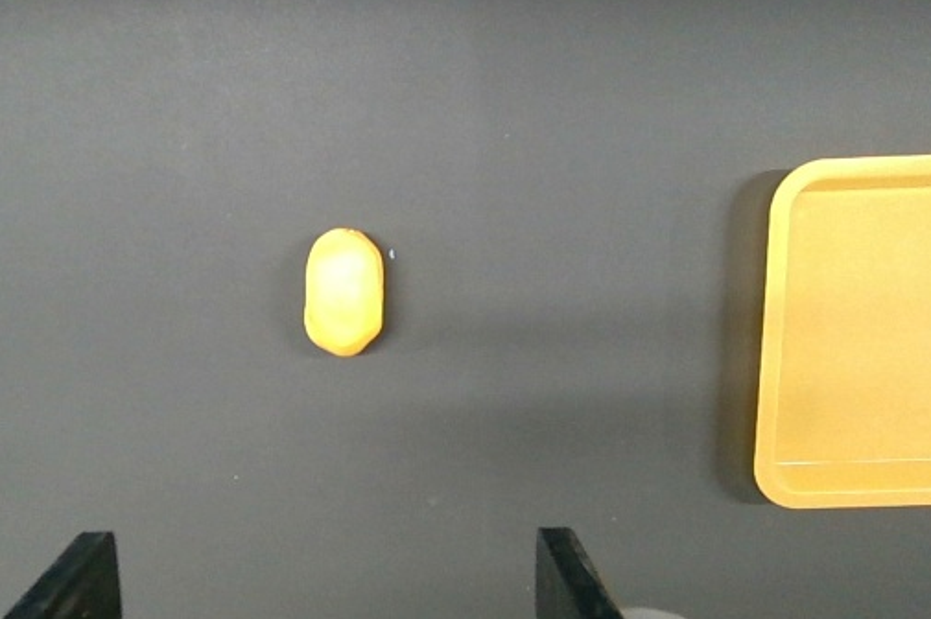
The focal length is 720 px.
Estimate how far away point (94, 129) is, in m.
0.530
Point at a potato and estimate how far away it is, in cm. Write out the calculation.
Position in the image: (345, 293)
Edge pixels: (339, 356), (352, 228)
Size in pixels = sqrt((352 - 339)^2 + (356 - 228)^2) = 129 px
Real size: about 9.2 cm
Distance from the camera = focal length * real size / size in pixels = 720 * 9.2 / 129 = 51.3 cm
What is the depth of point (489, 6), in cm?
50.7
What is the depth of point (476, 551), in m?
0.588
